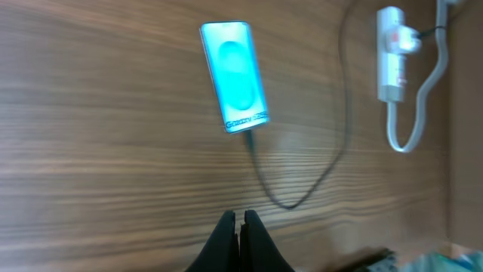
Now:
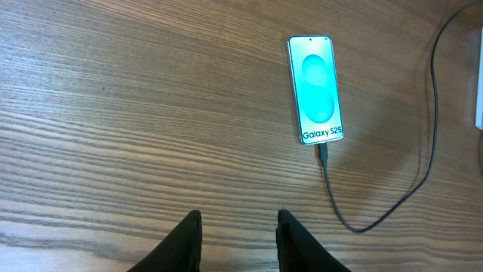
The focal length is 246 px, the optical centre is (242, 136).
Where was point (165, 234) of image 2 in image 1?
[86, 251]
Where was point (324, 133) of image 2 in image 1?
[246, 120]
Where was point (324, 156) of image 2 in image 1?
[252, 142]
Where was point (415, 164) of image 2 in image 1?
[334, 138]
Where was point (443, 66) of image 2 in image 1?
[350, 47]
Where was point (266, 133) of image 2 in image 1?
[189, 126]
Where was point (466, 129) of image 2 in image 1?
[373, 102]
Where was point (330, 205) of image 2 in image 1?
[262, 189]
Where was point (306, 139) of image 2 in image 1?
[229, 128]
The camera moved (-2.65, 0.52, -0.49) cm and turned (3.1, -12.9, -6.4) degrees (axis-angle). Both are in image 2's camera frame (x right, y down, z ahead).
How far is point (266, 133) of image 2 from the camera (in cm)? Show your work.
In image 1: (189, 126)
Lens distortion: small
With the camera's turn undone = (189, 126) rotated by (-3.1, 12.9, 6.4) degrees = (246, 137)
Parallax in x = 246 − 266 = -20 px
Pixels from centre = 246 − 242 = 4 px
Depth = (focal length × move right − pixels from centre × move ahead) ÷ parallax = (246 × (-2.65) − 4 × (-0.49)) ÷ (-20) = (-651.9 − (-1.96)) ÷ (-20) = -649.94 ÷ (-20) = 32.5 cm
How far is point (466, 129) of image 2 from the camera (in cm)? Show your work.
In image 1: (373, 102)
Lens distortion: small
With the camera's turn undone = (373, 102) rotated by (-3.1, 12.9, 6.4) degrees = (457, 132)
Parallax in x = 457 − 466 = -9 px, too small to triangulate
Depth ≈ 46.1 cm
